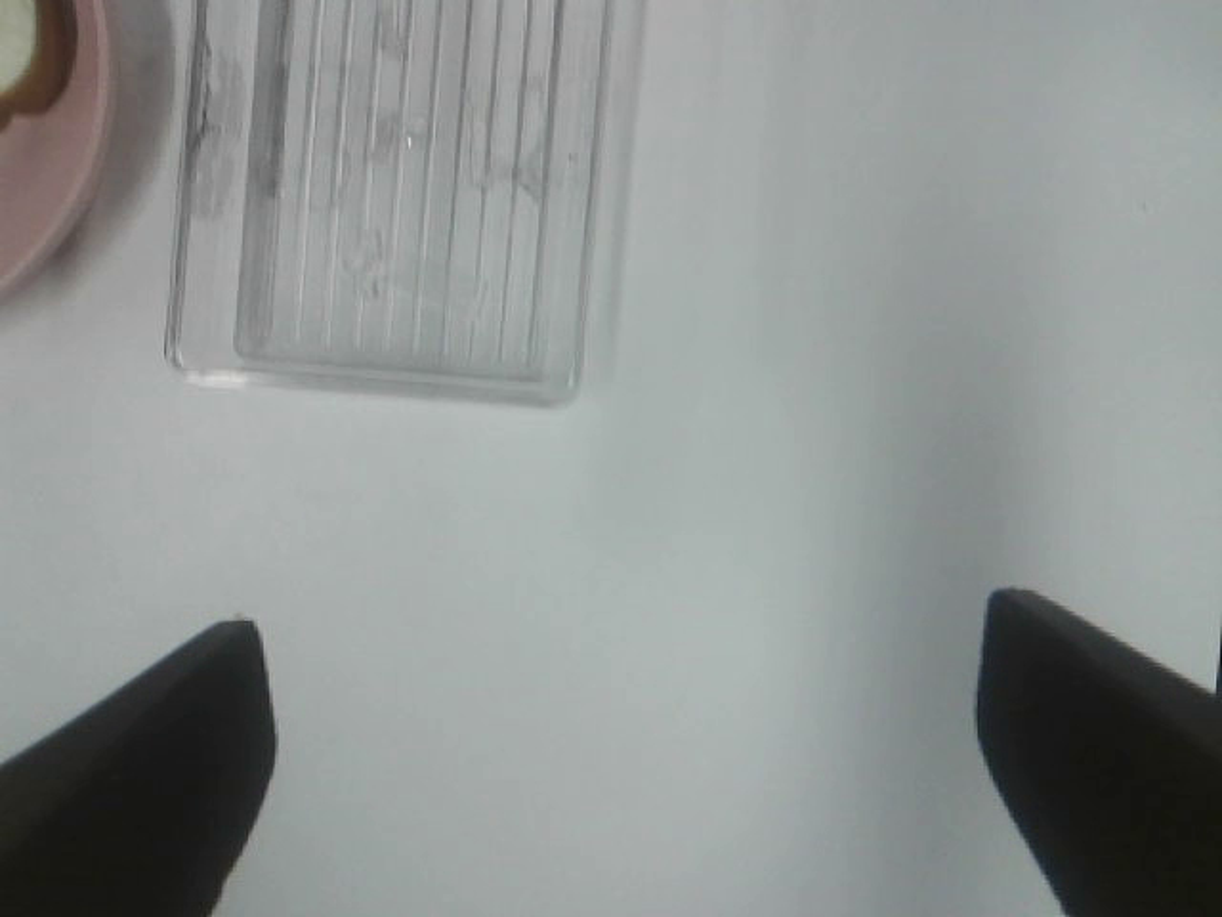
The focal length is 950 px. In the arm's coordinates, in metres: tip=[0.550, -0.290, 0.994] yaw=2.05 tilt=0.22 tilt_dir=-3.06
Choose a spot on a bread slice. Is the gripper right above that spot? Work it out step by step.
Bread slice: at (41, 27)
Where the gripper would land: (539, 400)
Error right in the image ~ -0.166 m
Error up in the image ~ 0.128 m
Image right, in the arm's axes = (cos(yaw), sin(yaw)) = (cos(2.05), sin(2.05)) = (-0.461, 0.887)
Image up, in the arm's axes = (-sin(yaw), cos(yaw)) = (-0.887, -0.461)
Move = error right * image right + error up * image up = -0.166 * (-0.461, 0.887) + 0.128 * (-0.887, -0.461) = (-0.037, -0.206) m
New position = tip + move = (0.550, -0.290) + (-0.037, -0.206) = (0.513, -0.496) m
Length of the move = sqrt((-0.037)**2 + (-0.206)**2) = 0.209 m
Lined up (within 0.02 m)? 0.209 >= 0.02, so no
